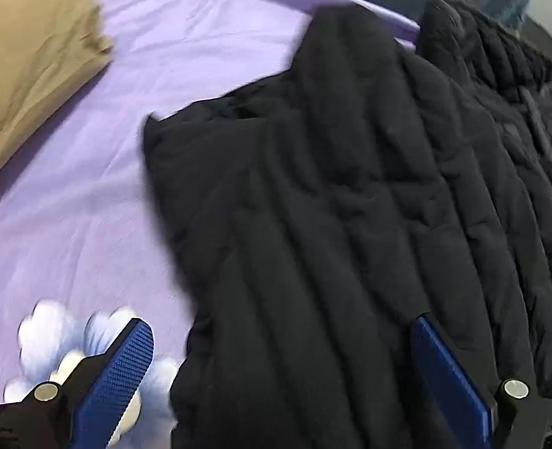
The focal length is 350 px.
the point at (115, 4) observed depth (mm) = 312
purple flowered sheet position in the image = (180, 24)
